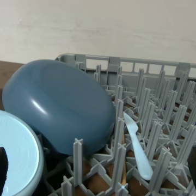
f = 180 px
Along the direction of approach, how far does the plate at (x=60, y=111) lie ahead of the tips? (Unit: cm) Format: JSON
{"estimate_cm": 14.0}
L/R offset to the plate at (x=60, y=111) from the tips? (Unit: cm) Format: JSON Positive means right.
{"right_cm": -5.4}
